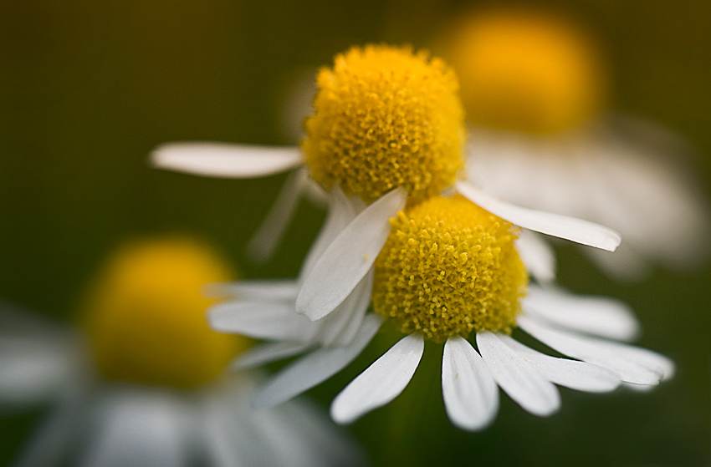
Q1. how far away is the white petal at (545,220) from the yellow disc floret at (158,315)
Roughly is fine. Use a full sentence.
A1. The yellow disc floret at (158,315) and the white petal at (545,220) sit about 0.03 m from each other.

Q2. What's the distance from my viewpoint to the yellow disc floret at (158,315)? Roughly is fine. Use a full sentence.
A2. In camera coordinates, the yellow disc floret at (158,315) has a depth of 0.06 m.

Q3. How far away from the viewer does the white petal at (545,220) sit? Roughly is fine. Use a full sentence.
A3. The white petal at (545,220) lies at roughly 0.04 m from the camera.

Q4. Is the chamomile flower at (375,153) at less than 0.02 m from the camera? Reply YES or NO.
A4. NO

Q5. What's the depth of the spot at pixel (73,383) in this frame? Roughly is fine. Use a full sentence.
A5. The spot at pixel (73,383) has a depth from the camera of 0.06 m.

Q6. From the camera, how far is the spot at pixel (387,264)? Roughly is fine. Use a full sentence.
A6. The spot at pixel (387,264) is at a depth of 0.04 m.

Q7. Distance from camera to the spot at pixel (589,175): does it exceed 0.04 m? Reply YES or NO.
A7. YES

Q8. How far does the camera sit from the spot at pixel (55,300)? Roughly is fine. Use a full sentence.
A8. The picture puts the spot at pixel (55,300) at a depth of 0.07 m.

